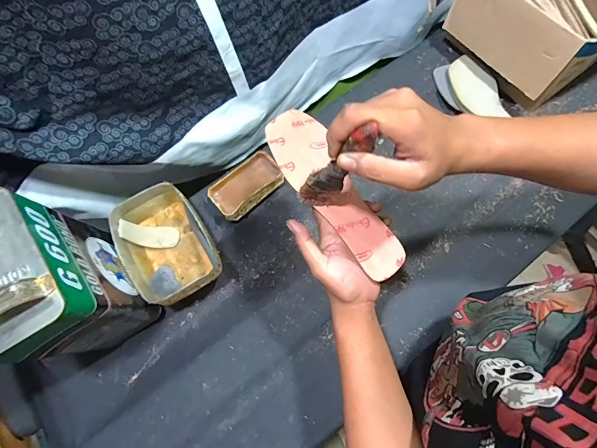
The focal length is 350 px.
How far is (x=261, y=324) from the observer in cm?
57.5

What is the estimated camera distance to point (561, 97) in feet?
2.090

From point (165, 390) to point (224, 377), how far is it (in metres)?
0.091

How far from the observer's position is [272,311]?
579mm

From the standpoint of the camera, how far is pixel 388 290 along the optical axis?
0.574 m

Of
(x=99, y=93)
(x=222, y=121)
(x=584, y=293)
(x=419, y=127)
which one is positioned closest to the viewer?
(x=419, y=127)

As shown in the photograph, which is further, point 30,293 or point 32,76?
point 32,76

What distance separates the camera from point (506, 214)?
59.2 centimetres

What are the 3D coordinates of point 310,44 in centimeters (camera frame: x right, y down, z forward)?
(3.3, -43.1, 83.1)

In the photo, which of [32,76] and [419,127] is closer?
[419,127]

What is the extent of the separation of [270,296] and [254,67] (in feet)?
1.525

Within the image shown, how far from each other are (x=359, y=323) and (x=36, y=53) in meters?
0.560

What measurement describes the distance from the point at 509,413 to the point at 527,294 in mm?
172

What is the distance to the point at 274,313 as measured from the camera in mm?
578

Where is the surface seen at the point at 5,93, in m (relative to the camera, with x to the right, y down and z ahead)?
(-0.419, -0.187, 0.544)

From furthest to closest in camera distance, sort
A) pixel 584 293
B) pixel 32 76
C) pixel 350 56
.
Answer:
1. pixel 350 56
2. pixel 32 76
3. pixel 584 293

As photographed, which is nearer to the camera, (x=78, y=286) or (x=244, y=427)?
(x=78, y=286)

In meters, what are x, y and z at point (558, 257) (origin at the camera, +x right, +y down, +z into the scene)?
(1.147, 0.147, 1.413)

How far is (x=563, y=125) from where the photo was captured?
31.8 cm

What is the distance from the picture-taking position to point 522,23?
0.526m

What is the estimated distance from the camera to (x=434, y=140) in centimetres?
26.9

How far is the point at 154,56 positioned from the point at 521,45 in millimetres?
608

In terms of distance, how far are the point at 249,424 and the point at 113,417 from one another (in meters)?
0.213
